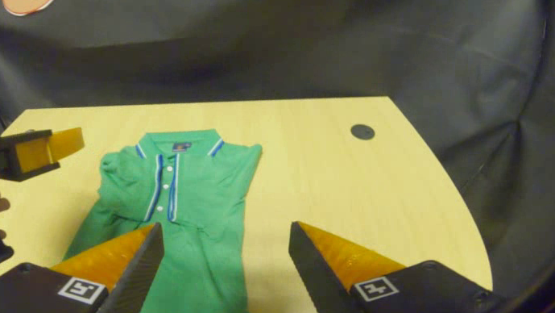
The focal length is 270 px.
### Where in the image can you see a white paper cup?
No white paper cup in view, so I can't say.

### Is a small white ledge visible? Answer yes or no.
no

### Point to the shirt, then give the depth in inches.
(191, 270), 11.9 inches

